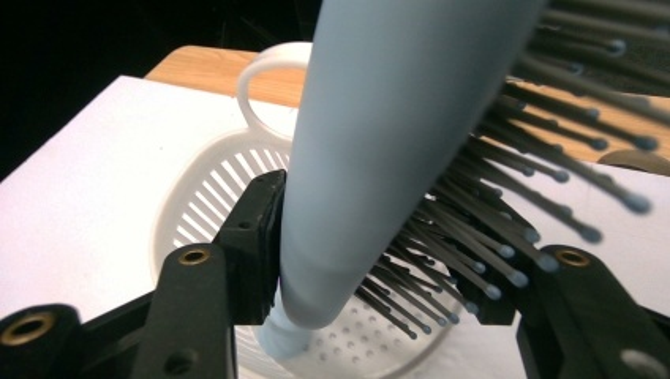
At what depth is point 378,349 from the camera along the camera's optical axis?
0.19 metres

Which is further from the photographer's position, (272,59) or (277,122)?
(277,122)

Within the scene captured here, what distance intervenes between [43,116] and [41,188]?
0.71 metres

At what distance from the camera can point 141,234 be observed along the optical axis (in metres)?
0.28

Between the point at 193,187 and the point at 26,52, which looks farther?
the point at 26,52

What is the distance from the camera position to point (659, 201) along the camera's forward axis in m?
0.20

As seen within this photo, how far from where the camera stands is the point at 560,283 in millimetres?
62

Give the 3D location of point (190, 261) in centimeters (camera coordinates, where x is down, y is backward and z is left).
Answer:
(1.5, -7.0, 2.9)

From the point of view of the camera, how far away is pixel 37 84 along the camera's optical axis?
2.751ft

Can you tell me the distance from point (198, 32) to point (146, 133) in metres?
1.11

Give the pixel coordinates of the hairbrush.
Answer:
(380, 142)

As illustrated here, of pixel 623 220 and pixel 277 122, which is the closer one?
pixel 623 220

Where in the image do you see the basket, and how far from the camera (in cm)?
(196, 206), 17.8 cm

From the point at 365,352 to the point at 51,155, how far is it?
1.304ft

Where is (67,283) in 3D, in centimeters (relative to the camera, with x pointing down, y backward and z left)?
(7.3, -26.5, 20.8)

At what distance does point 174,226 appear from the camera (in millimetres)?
162

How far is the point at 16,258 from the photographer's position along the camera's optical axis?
293 millimetres

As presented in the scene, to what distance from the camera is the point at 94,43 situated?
37.58 inches

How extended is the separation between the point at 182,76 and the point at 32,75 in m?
0.67
